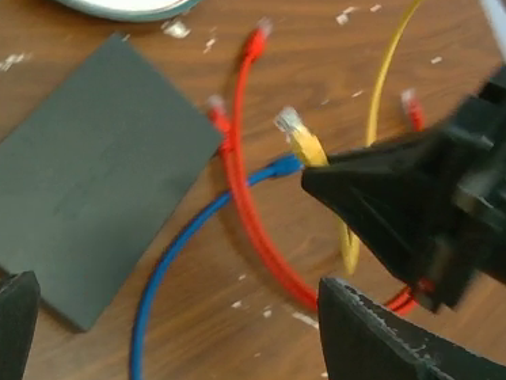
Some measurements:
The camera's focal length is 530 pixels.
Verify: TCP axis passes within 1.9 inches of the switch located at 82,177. No.
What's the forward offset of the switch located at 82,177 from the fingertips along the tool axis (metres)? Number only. 0.129
